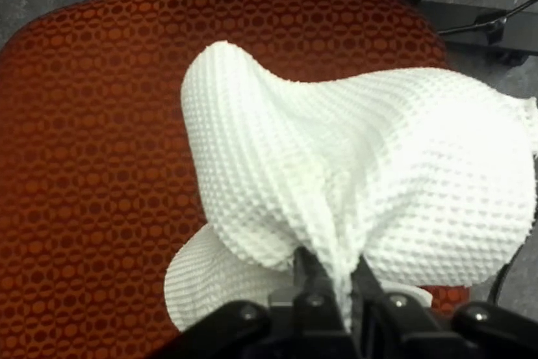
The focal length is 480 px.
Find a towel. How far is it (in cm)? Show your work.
Pixel: (425, 167)
Opposite edges: (198, 185), (534, 214)
Size in pixels = √((534 − 198)² + (214 − 185)²) = 337 px
True size ≈ 11.6 cm
Distance = focal length × true size ÷ size in pixels = 480 × 11.6 ÷ 337 = 16.5 cm
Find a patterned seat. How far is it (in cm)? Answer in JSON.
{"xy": [82, 179], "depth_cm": 46.9}
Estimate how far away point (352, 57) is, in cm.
48.8
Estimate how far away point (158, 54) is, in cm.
48.6
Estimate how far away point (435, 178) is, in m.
0.156
